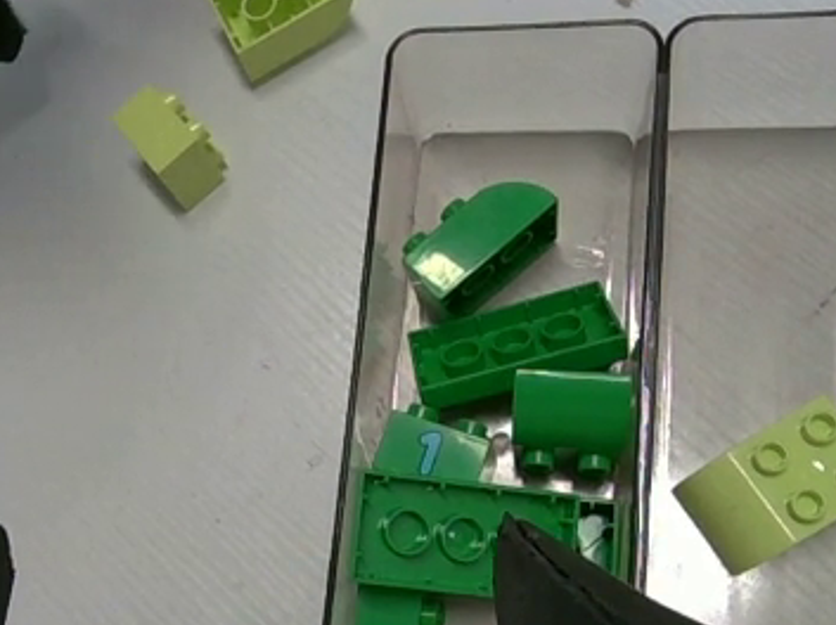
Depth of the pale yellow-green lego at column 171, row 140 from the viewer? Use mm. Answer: 325 mm
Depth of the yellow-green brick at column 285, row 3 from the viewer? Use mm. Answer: 341 mm
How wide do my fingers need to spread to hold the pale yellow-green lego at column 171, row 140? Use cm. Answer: 2.2 cm
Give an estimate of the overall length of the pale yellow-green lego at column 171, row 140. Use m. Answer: 0.042 m
